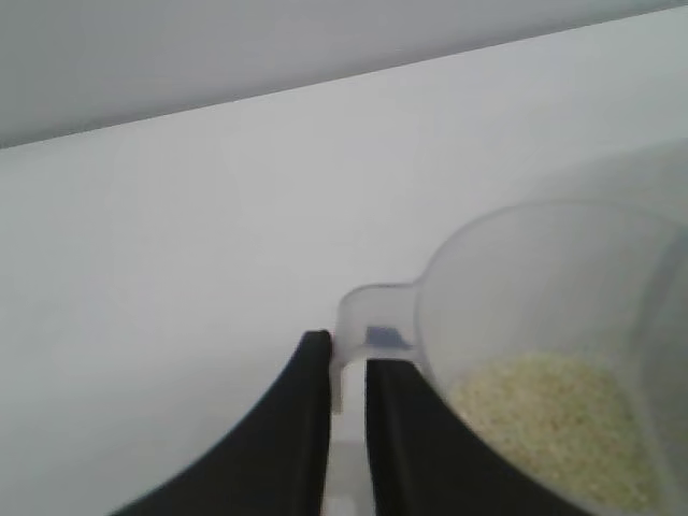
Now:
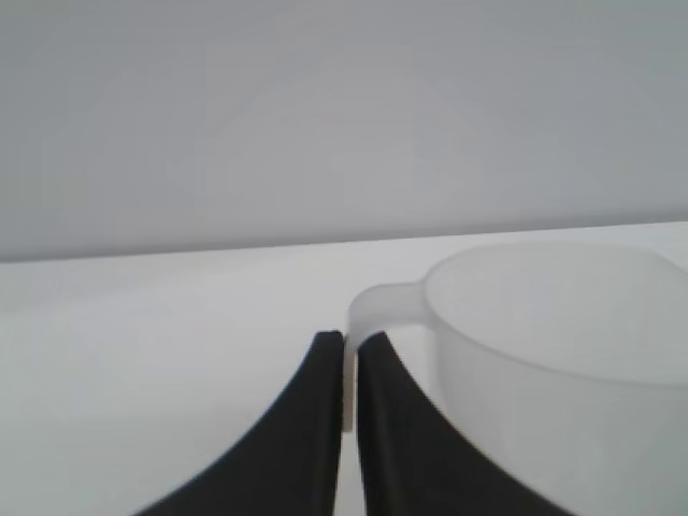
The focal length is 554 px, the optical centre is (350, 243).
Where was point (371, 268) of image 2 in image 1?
[225, 126]
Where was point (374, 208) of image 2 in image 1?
[220, 62]
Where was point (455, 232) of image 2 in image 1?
[316, 83]
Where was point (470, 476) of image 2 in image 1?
on the gripper
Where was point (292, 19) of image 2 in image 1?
out of view
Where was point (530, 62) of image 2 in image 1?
out of view
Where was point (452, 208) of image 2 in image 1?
[308, 53]
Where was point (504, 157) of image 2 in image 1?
out of view
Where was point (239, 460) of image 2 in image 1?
on the gripper
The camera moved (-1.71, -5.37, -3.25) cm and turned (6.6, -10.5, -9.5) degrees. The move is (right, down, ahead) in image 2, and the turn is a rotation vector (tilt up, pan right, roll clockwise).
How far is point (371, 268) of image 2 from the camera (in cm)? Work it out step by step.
In image 1: (225, 126)
Lens distortion: small
Corrected for the turn = (225, 126) rotated by (-6.6, 10.5, 9.5) degrees = (344, 183)
Parallax in y = 183 − 268 = -85 px
Pixels from centre = 183 − 243 = -60 px
Depth = (focal length × move down − pixels from centre × move ahead) ÷ parallax = (554 × (-5.37) − (-60) × (-3.25)) ÷ (-85) = (-2974.98 − 195) ÷ (-85) = -3169.98 ÷ (-85) = 37.3 cm
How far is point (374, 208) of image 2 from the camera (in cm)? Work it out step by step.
In image 1: (220, 62)
Lens distortion: small
Corrected for the turn = (220, 62) rotated by (-6.6, 10.5, 9.5) degrees = (350, 124)
Parallax in y = 124 − 208 = -84 px
Pixels from centre = 124 − 243 = -119 px
Depth = (focal length × move down − pixels from centre × move ahead) ÷ parallax = (554 × (-5.37) − (-119) × (-3.25)) ÷ (-84) = (-2974.98 − 386.75) ÷ (-84) = -3361.73 ÷ (-84) = 40.0 cm
